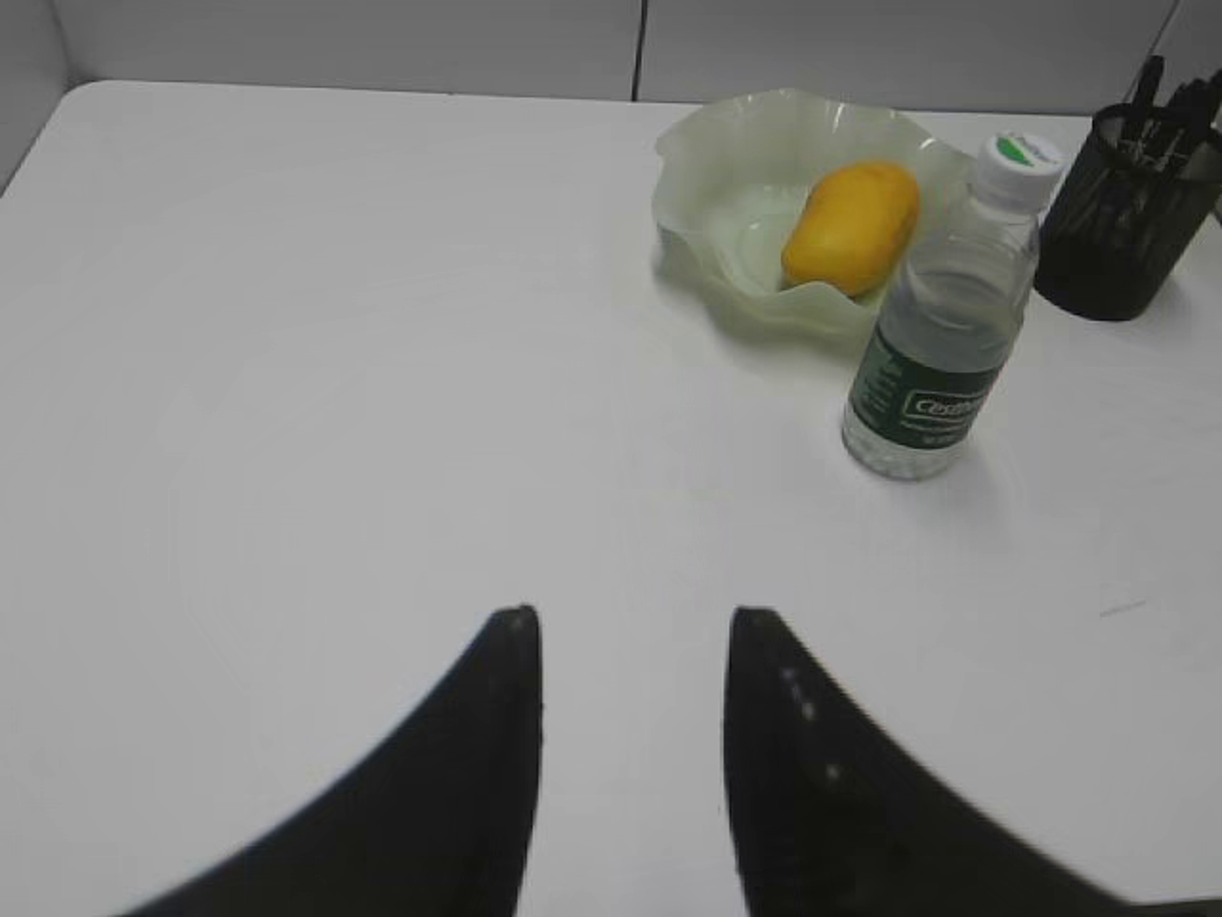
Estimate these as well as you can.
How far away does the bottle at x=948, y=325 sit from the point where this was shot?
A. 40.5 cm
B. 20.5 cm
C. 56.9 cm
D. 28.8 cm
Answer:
A. 40.5 cm
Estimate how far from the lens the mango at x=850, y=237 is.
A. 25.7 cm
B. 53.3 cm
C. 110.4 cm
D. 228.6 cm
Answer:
B. 53.3 cm
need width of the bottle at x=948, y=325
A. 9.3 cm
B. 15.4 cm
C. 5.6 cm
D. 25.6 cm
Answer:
C. 5.6 cm
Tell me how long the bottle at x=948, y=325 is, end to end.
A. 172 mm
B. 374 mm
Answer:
A. 172 mm
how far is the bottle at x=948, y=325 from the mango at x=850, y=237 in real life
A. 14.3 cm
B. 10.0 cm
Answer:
A. 14.3 cm
